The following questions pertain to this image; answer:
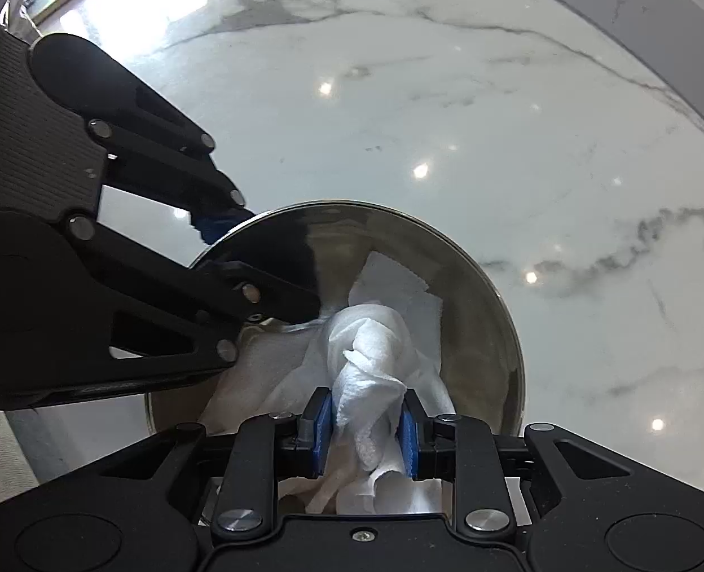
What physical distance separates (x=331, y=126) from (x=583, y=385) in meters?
0.221

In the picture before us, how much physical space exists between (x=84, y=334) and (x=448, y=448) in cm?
8.8

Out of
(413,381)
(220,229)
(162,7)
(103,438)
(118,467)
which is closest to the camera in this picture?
(118,467)

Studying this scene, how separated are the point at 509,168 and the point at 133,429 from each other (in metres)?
0.272

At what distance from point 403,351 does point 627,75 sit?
15.09 inches

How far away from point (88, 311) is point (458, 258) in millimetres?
112

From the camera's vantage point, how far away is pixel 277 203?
240mm

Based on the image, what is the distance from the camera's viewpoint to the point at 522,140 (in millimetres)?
266

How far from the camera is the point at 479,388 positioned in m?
0.139

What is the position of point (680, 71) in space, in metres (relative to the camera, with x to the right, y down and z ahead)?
(0.981, -0.661, 0.858)

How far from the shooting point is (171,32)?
306 millimetres

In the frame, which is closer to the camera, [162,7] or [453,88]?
[453,88]

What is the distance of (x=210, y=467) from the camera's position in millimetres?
84

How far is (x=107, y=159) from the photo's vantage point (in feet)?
0.352

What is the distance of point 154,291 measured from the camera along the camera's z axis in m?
0.106

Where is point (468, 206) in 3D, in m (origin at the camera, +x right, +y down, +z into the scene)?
(0.069, -0.048, 0.243)

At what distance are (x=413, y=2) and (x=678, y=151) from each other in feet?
0.909

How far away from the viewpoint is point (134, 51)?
11.74 inches

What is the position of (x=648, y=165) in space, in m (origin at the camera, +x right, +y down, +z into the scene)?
(0.236, -0.099, 0.268)

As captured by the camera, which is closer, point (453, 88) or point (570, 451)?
point (570, 451)

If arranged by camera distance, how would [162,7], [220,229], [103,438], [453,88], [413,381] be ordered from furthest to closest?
[162,7], [453,88], [103,438], [220,229], [413,381]

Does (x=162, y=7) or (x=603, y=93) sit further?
(x=162, y=7)

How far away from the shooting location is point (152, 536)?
0.161 ft
